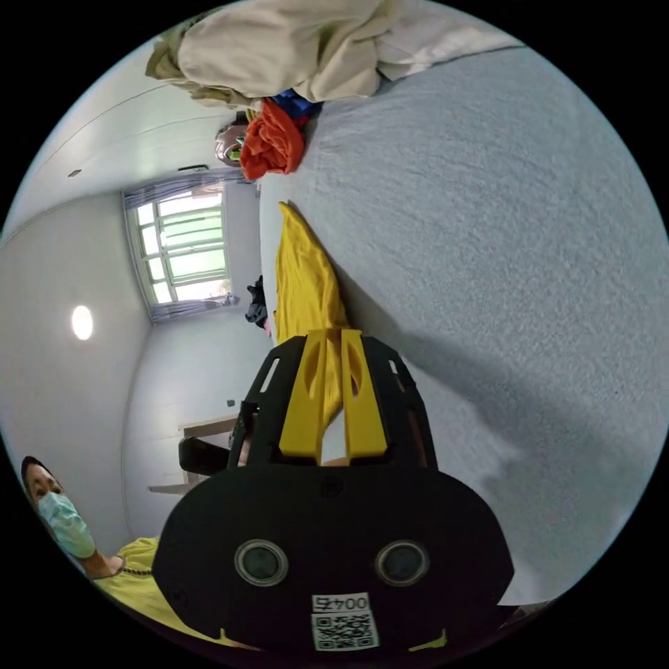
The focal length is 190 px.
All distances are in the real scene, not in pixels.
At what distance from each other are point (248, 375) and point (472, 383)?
413.8cm

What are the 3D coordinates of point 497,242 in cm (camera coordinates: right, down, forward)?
(11.0, -6.7, 9.5)

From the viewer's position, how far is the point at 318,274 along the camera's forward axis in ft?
1.121

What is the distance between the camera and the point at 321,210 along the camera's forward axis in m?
0.315

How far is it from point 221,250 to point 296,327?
515.3cm

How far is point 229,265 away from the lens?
174.43 inches

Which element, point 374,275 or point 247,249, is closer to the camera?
point 374,275

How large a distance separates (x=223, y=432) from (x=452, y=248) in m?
4.176

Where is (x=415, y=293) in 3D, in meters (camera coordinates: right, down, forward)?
(0.077, -0.045, 0.177)

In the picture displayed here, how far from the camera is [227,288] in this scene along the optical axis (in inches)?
194.19

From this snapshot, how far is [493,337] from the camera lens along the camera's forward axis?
4.52 inches

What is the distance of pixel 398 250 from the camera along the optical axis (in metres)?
0.183

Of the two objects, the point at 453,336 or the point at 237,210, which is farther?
the point at 237,210

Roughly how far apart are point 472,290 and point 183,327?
5976 millimetres

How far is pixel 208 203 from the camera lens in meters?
3.263

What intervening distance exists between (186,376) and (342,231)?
460.4 centimetres

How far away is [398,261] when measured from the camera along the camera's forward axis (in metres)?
0.187

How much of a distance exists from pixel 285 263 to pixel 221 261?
5.167 m

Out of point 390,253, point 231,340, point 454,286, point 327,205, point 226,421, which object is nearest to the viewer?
point 454,286

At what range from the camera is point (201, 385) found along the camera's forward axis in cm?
337.1

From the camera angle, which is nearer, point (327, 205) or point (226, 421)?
point (327, 205)

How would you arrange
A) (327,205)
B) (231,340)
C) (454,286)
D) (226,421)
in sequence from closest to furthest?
(454,286) → (327,205) → (226,421) → (231,340)

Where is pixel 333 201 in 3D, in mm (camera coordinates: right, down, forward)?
(-5, -228, 274)
